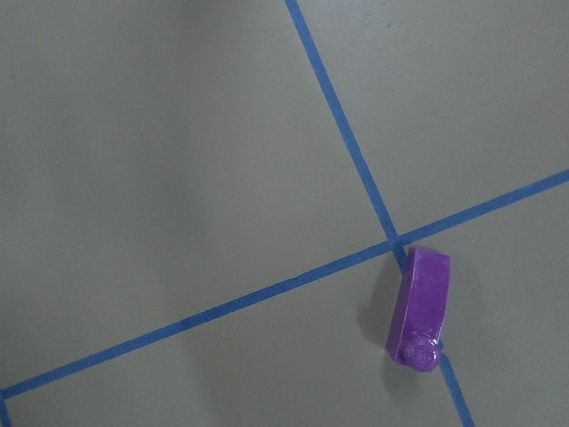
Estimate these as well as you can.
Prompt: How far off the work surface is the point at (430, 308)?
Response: 36 mm

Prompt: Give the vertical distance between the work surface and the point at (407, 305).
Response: 36 mm

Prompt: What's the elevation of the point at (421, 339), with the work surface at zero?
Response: 50 mm

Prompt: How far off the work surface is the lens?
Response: 378 mm

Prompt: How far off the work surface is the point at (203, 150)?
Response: 0 mm

